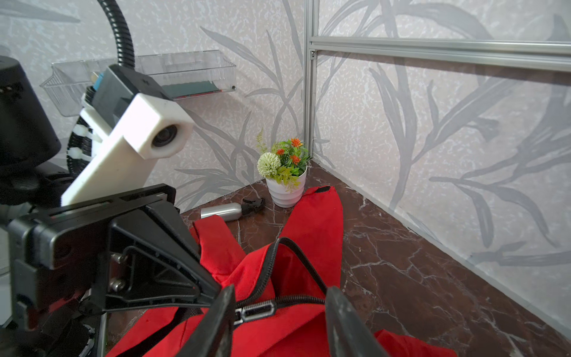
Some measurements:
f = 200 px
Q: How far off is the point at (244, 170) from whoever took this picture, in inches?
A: It's roughly 30.3 in from the lens.
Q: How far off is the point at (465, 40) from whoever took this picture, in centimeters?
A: 33.9 cm or so.
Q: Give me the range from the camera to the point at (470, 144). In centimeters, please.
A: 40.7 cm from the camera.
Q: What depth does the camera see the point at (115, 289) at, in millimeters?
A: Approximately 132 mm.
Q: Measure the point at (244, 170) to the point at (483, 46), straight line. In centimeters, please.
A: Approximately 66.1 cm.
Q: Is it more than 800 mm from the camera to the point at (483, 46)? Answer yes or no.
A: No.
